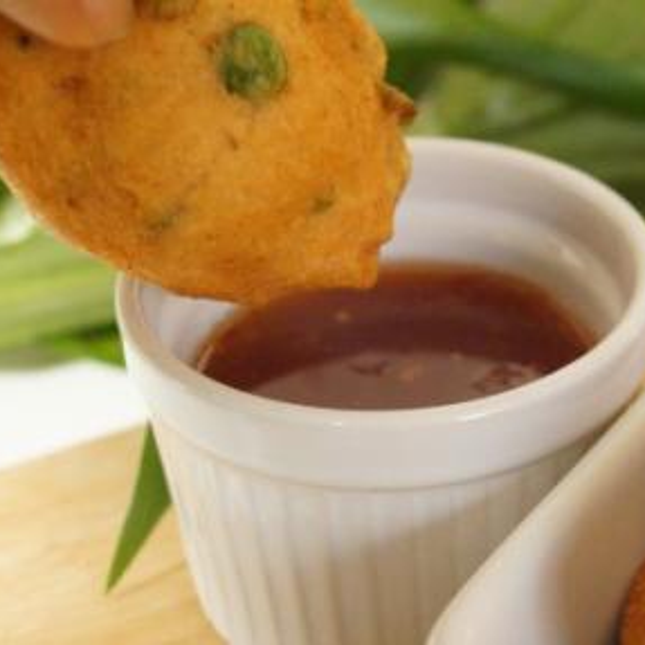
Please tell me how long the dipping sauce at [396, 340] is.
about 2.1 in

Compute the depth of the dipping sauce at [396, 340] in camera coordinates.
about 13.8 in

